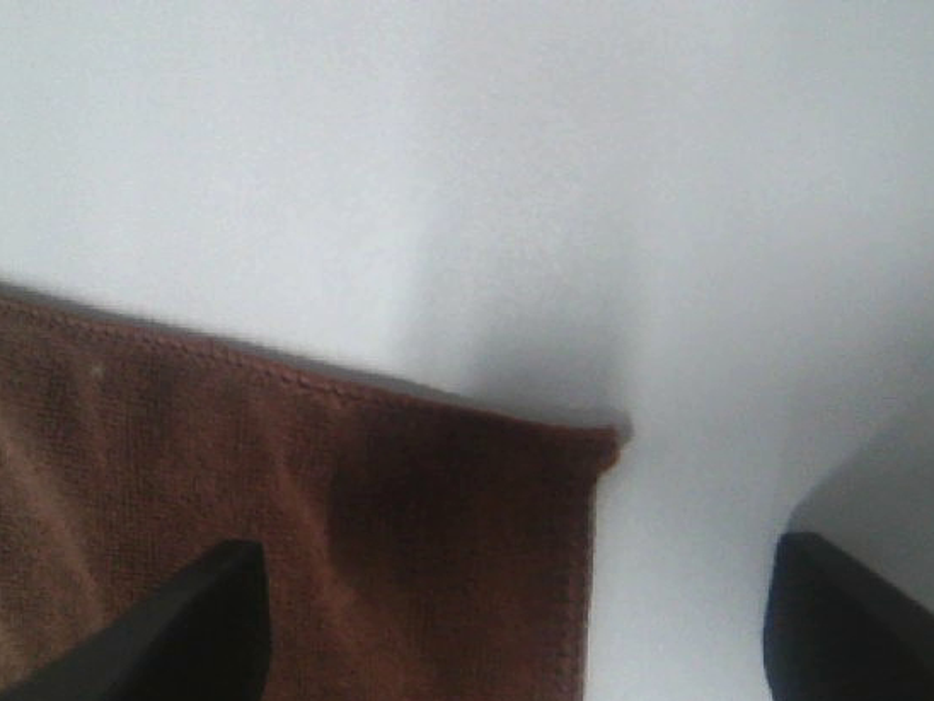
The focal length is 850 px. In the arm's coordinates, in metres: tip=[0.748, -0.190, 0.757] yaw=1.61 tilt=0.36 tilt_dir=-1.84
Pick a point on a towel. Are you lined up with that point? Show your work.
Towel: at (311, 563)
Going straight down, the gripper lands at: (533, 574)
Gap right in the picture ≈ -0.037 m
Gap up in the picture ≈ -0.005 m
Picture right, in the arm's axes = (cos(yaw), sin(yaw)) = (cos(1.61), sin(1.61)) = (-0.039, 0.999)
Picture up, in the arm's axes = (-sin(yaw), cos(yaw)) = (-0.999, -0.039)
Move = gap right * picture right + gap up * picture up = -0.037 * (-0.039, 0.999) + (-0.005) * (-0.999, -0.039) = (0.006, -0.037) m
Target = tip + move = (0.748, -0.190) + (0.006, -0.037) = (0.754, -0.227) m
Distance to move = sqrt(0.006^2 + (-0.037)^2) = 0.037 m
Lined up (within 0.02 m)? 0.037 >= 0.02, so no
